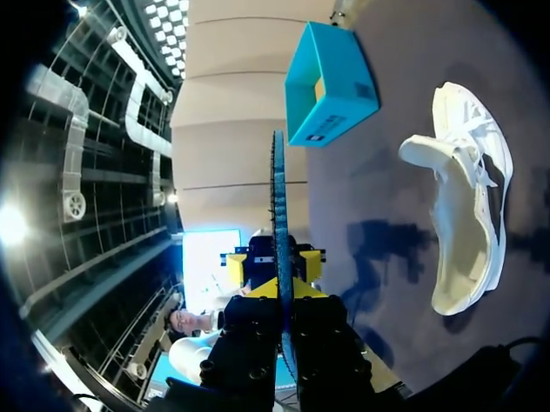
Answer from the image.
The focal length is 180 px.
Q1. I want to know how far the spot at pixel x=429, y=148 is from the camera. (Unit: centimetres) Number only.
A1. 9.5

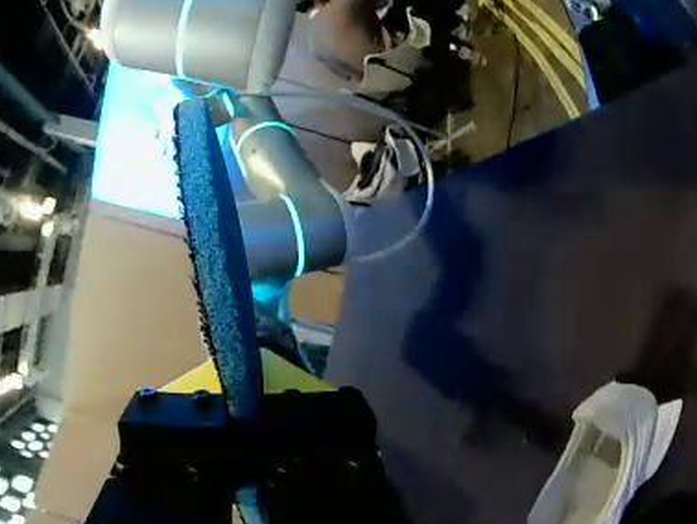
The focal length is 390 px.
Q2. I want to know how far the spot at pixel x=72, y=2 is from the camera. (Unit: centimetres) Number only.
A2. 462.2

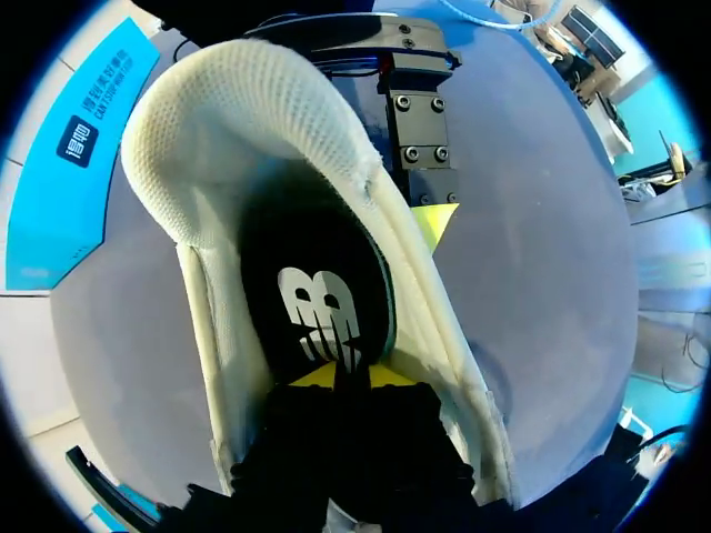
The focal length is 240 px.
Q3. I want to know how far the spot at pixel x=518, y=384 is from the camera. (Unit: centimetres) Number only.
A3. 13.3

